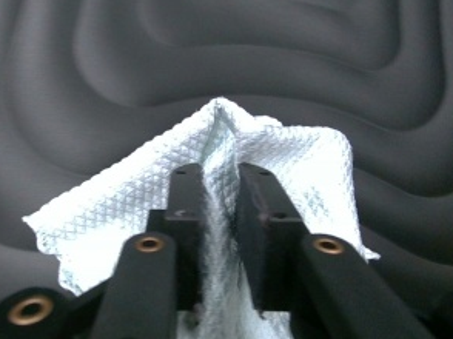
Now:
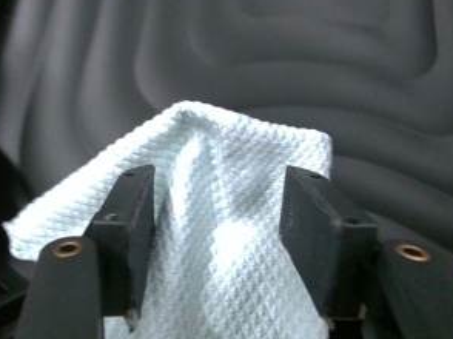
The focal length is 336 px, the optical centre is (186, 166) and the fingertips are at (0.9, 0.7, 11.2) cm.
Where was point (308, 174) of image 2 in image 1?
[258, 171]
